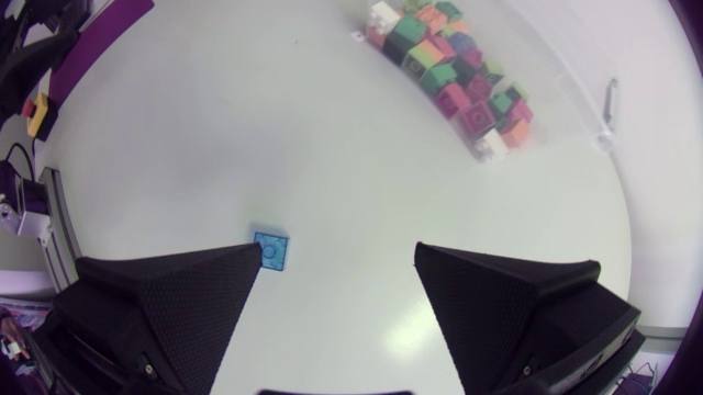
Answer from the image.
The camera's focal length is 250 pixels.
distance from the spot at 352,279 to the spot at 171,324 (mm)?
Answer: 205 millimetres
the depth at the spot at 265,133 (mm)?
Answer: 253 millimetres
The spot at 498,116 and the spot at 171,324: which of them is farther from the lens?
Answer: The spot at 498,116
